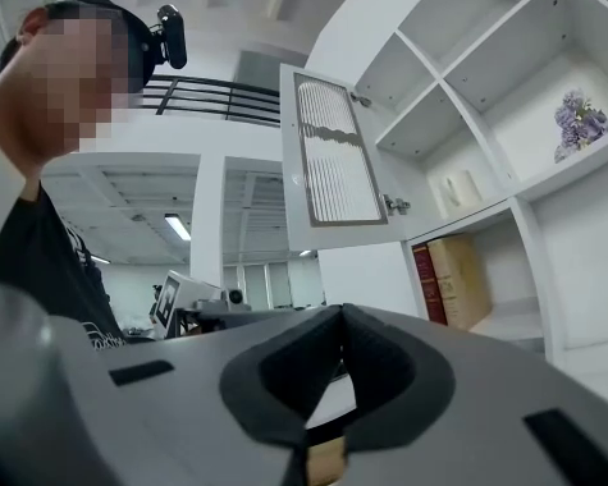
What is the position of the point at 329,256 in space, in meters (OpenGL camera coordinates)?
(0.184, -0.101, -1.416)

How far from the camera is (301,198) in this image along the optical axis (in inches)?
15.72

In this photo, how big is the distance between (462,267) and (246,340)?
0.48 meters

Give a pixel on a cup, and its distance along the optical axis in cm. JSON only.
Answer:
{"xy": [458, 191], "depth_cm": 31.5}

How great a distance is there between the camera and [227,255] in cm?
515.5

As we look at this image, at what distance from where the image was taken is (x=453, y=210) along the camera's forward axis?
335mm

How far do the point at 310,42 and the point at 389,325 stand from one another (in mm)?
4192

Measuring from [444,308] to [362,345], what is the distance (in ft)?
1.33

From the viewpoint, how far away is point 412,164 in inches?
22.79

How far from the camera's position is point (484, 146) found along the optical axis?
0.23m

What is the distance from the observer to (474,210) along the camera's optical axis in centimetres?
28.0

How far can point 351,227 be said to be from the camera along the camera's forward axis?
416 millimetres

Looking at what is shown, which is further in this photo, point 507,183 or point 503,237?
point 503,237

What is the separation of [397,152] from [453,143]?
7.99 inches

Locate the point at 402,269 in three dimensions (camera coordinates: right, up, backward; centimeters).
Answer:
(41.4, -12.3, -75.9)

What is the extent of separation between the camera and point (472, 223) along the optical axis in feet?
0.96

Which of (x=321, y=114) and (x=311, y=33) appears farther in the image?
(x=311, y=33)

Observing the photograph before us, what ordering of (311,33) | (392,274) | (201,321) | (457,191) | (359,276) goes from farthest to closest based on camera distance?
(311,33), (359,276), (392,274), (457,191), (201,321)
